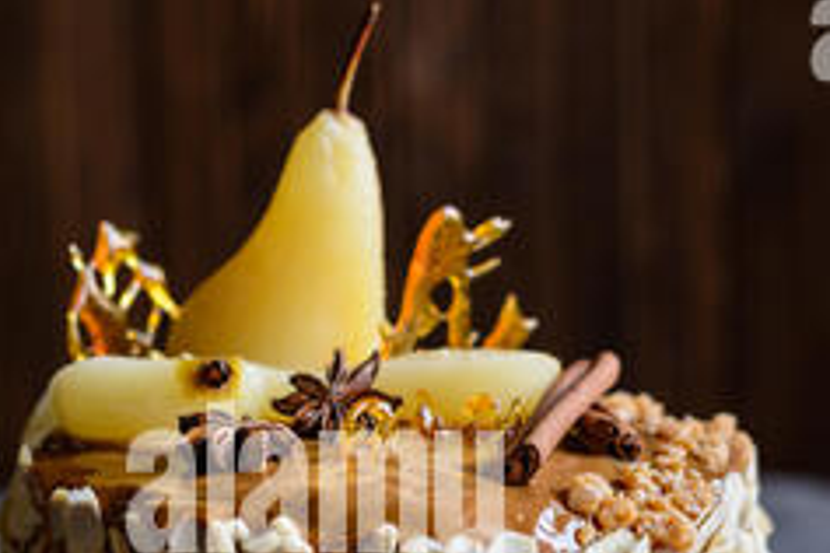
From this vantage point, how far off is the star anise @ (330, 397)? [cm] Answer: about 61.7 cm
Find the depth of the layered cake. [cm] Answer: about 58.2 cm
How far does the camera sit from the cinnamon stick @ (558, 414)? [cm] Answer: about 62.9 cm
What's the as-the-crow-flies distance from the layered cake @ (376, 540) to the star anise @ (330, 397)? [cm] Answer: about 4.7 cm
